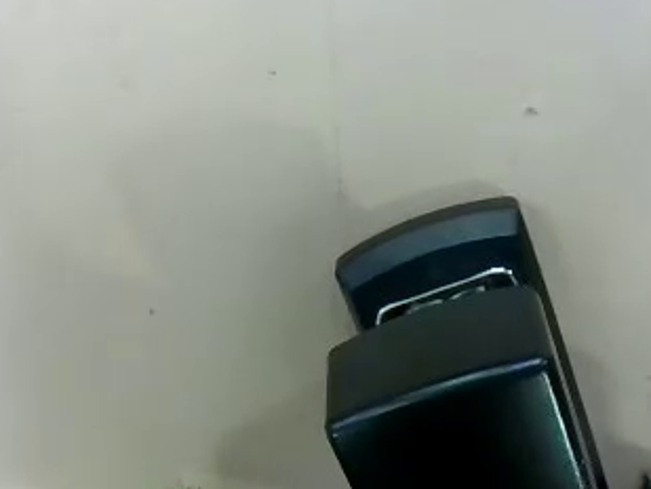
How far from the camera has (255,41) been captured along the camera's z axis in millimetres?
127

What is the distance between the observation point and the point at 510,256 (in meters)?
0.119

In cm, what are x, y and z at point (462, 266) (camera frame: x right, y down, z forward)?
(2.2, 0.3, 12.1)

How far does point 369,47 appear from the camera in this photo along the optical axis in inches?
4.90

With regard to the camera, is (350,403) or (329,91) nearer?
(350,403)

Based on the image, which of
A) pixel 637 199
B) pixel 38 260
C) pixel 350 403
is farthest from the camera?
pixel 38 260

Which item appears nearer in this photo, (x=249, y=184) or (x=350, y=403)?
(x=350, y=403)

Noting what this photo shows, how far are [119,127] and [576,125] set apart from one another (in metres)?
0.079

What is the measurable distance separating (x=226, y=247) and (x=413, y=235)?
3.4 centimetres

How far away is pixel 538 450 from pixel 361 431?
0.022 m

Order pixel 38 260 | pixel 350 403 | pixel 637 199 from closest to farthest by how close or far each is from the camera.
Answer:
pixel 350 403 < pixel 637 199 < pixel 38 260

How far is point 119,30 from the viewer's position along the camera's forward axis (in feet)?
0.429

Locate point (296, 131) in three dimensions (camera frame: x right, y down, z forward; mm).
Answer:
(-5, -19, 129)

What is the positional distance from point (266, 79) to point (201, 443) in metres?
0.070

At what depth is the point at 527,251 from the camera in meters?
0.119

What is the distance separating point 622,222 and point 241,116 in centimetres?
6.7

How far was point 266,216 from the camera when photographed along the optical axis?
133 mm

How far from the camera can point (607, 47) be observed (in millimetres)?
118

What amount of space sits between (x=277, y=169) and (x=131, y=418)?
0.058 meters

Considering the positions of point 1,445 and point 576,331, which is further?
point 1,445

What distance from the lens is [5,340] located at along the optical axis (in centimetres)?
14.7

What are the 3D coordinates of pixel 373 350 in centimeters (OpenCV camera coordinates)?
(0.6, 1.3, 9.7)

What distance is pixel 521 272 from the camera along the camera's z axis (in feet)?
0.392
